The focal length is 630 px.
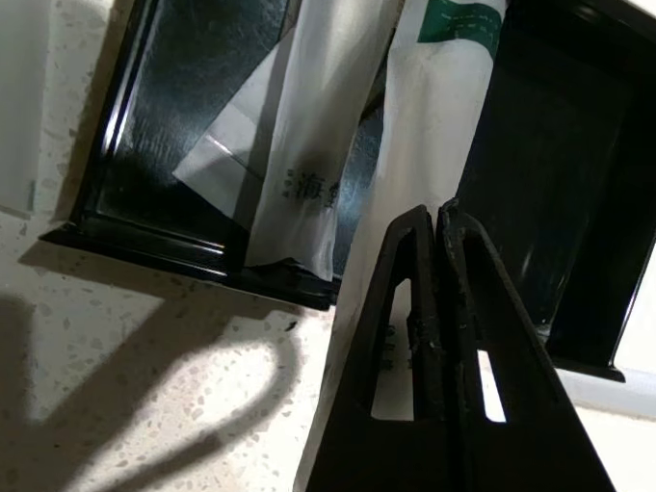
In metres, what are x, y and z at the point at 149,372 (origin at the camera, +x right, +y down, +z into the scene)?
(-0.066, 0.048, 0.241)

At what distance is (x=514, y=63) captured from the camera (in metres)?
0.26

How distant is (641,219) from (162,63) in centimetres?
19.5

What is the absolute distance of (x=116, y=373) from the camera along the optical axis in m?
0.24

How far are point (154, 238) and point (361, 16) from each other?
10.7 cm

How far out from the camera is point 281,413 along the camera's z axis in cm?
25.7

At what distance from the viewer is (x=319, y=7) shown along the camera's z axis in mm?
223

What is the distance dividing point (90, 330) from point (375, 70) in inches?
5.49

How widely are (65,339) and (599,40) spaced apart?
226 mm

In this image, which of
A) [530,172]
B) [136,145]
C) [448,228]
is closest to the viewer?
[448,228]

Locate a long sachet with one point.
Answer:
[438, 77]

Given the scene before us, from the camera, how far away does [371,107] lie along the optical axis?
0.24 meters

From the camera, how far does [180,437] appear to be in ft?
0.81

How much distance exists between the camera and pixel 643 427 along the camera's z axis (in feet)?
1.04

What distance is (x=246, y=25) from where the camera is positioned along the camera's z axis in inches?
8.93

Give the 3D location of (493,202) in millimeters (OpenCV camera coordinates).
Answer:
(70, -18, 260)

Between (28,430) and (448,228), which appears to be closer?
(448,228)
